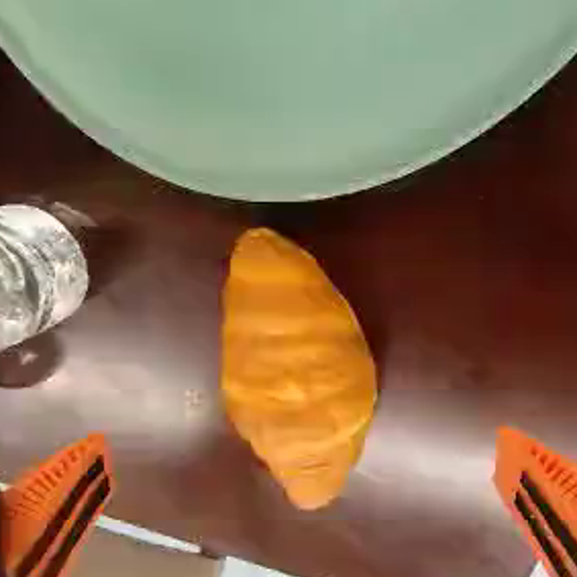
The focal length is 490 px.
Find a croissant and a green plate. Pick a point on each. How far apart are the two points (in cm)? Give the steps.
Croissant: at (298, 384), depth ~ 19.4 cm
Green plate: at (272, 17), depth ~ 16.4 cm
Difference in the image plane ~ 12.7 cm
Depth difference = 19.4 - 16.4 = 3.0 cm
Distance = sqrt(difference in the image plane**2 + depth difference**2) = sqrt(12.7**2 + 3.0**2) = 13.0 cm
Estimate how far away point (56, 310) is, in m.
0.241
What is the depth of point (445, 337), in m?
0.209
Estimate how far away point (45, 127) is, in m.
0.223
